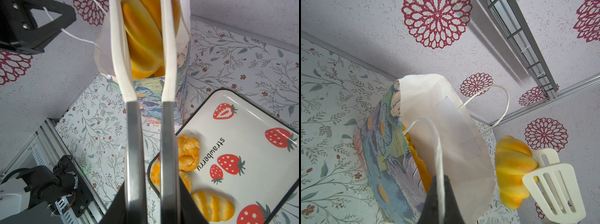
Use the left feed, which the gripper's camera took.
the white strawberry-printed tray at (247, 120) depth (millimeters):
343
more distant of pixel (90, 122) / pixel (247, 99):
pixel (90, 122)
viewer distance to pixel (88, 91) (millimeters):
568
